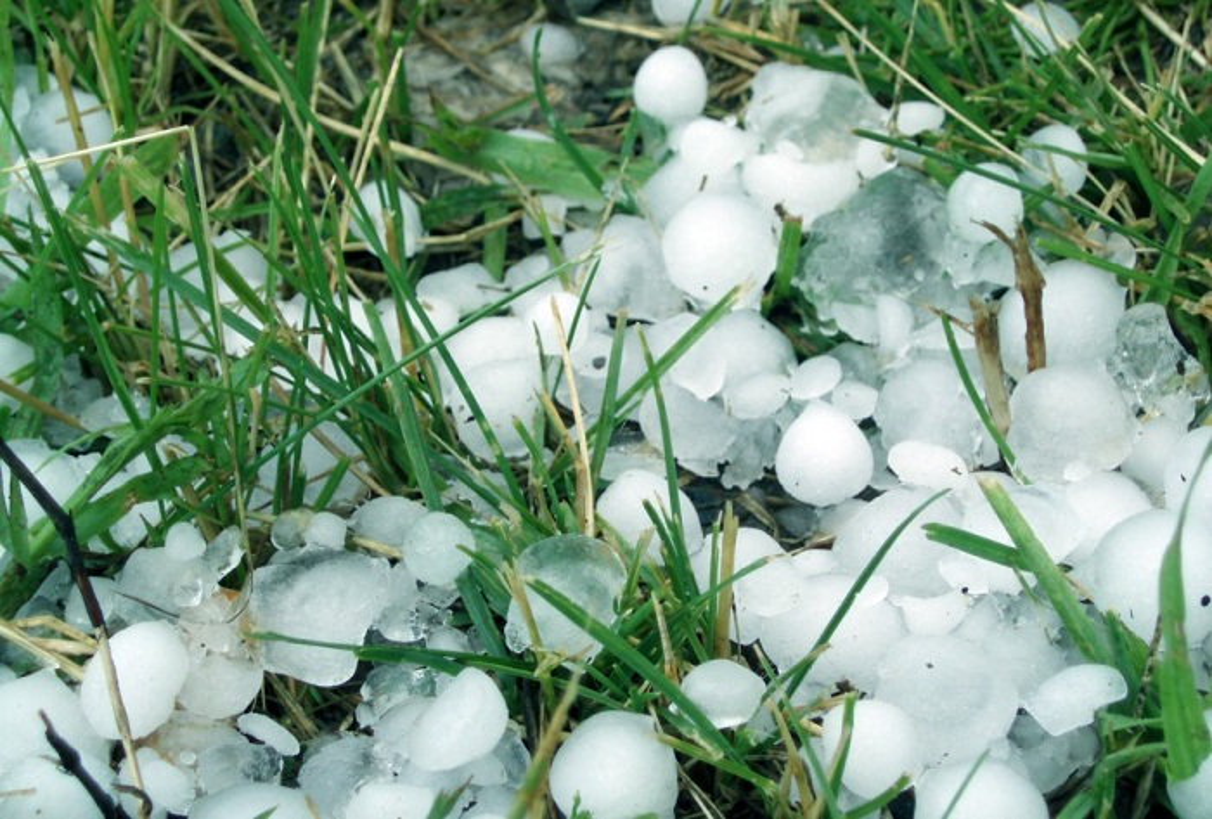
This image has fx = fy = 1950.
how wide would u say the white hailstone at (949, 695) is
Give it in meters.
0.018m
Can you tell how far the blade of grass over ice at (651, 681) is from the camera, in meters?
0.229m
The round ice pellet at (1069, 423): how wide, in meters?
0.016m
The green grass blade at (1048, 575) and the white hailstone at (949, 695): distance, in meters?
0.019m
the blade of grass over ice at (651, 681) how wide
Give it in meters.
0.004m
